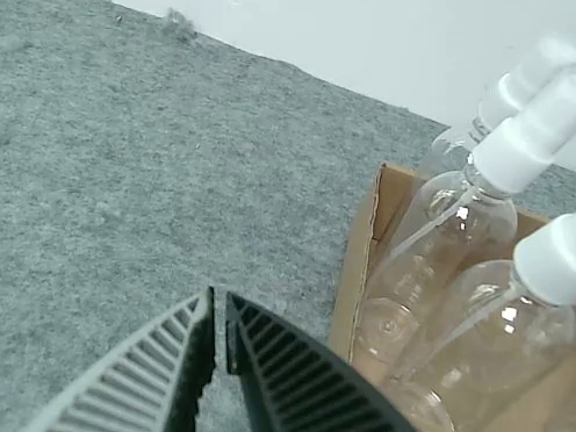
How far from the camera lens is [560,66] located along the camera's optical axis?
0.199m

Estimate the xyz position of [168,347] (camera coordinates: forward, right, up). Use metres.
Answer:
(0.109, -0.025, -0.028)

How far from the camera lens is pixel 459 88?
50.2 centimetres

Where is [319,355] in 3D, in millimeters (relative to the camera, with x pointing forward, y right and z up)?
(106, 6, -28)

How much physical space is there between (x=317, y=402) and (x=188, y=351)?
0.031 meters

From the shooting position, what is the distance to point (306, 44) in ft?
1.704

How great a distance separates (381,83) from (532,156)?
0.341m

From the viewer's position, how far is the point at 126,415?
89 mm

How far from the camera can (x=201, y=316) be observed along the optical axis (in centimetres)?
12.3

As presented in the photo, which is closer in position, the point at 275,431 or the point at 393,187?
the point at 275,431

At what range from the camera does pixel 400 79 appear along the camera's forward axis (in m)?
0.512

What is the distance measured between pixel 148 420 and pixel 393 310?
0.209 meters

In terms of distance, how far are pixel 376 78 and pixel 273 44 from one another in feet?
0.354

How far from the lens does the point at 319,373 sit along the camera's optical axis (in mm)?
102

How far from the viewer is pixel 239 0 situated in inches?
20.21

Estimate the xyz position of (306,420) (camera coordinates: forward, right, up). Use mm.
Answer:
(90, 3, -35)

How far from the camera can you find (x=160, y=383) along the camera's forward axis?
0.319 ft

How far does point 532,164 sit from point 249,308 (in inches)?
5.02

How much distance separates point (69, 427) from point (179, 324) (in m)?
0.036
